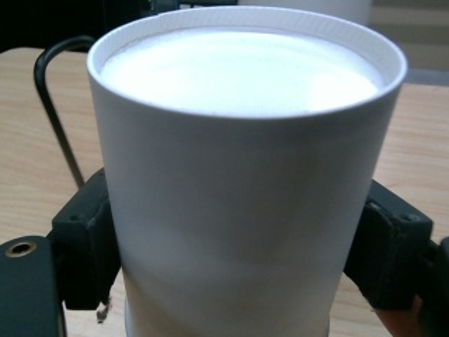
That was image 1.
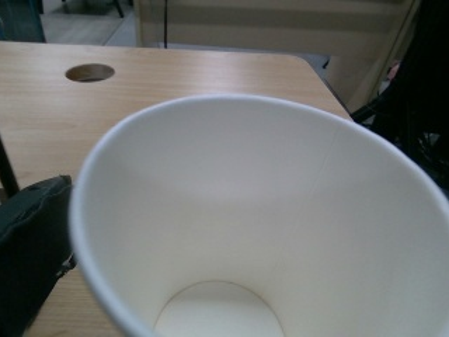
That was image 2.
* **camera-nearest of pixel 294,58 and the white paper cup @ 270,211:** The white paper cup @ 270,211.
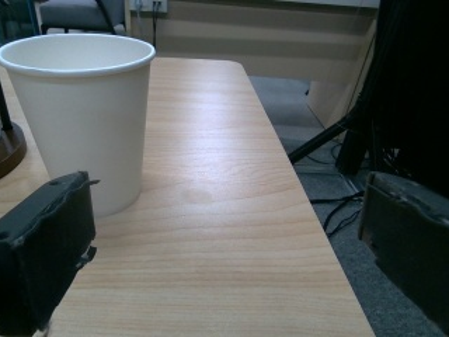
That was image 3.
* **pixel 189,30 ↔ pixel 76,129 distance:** 1.470 m.
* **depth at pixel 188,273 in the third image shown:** 0.153 m.
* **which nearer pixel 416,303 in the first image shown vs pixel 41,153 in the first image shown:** Pixel 416,303 in the first image shown.
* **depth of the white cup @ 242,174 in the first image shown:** 0.048 m.
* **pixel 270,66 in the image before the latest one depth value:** 0.360 m.
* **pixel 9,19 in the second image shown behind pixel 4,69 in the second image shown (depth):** 1.095 m.
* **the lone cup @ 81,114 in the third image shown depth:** 0.134 m.
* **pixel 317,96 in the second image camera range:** 0.311 m.
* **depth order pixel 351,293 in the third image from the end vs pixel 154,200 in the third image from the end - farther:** Pixel 351,293 in the third image from the end.
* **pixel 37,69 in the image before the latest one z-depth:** 0.302 m.
